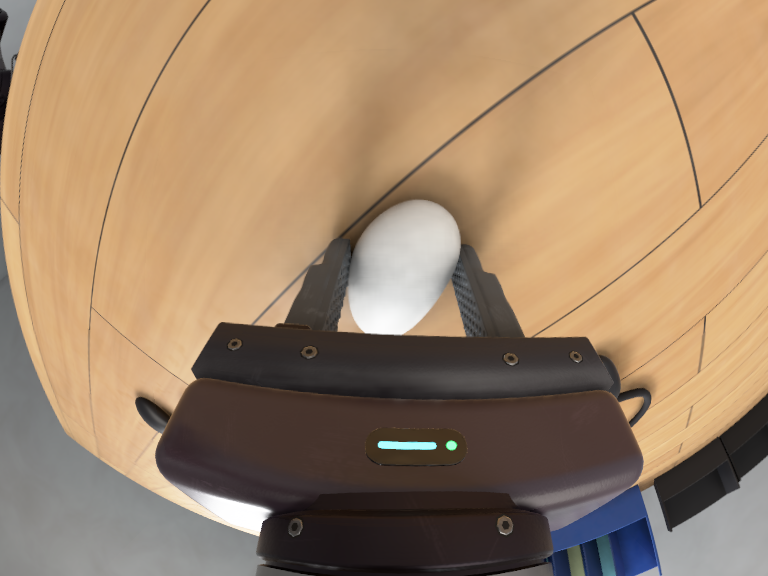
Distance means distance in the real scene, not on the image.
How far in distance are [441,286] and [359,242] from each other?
45 millimetres

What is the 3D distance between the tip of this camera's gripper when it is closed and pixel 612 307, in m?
0.160

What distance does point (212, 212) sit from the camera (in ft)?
0.490

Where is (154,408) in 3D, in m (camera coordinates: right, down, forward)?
(-0.287, 0.151, 0.283)

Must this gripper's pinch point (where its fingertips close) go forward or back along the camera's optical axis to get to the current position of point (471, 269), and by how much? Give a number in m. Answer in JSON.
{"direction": "back", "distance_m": 0.028}

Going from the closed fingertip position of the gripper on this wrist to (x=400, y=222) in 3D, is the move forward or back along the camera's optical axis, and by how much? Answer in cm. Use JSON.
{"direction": "back", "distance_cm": 2.7}

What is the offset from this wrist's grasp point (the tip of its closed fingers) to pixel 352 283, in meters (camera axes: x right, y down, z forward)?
(-0.026, 0.014, -0.007)

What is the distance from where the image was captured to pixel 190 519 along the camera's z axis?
4.910 feet

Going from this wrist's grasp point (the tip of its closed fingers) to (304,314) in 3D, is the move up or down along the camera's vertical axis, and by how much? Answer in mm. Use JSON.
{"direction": "down", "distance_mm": 26}

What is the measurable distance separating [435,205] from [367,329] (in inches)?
3.02

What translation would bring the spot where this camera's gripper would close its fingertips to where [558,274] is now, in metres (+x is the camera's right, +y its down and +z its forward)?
(0.097, 0.008, 0.002)

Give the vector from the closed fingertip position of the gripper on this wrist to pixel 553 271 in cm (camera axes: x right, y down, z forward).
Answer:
(9.2, 0.7, 0.1)

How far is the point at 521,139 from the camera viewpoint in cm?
12.2

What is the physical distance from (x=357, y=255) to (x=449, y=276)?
46 mm

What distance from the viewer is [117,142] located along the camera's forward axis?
0.120 meters

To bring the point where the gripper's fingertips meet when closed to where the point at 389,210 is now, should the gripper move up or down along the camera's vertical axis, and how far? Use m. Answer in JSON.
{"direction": "up", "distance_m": 0.020}

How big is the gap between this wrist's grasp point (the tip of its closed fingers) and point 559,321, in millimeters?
121

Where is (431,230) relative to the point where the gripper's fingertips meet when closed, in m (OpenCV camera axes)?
(0.012, -0.009, -0.029)

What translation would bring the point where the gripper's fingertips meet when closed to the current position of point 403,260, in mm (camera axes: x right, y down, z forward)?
(-1, 4, -25)

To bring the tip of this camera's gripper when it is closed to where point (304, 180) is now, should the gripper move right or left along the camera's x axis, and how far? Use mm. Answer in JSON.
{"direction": "left", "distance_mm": 49}
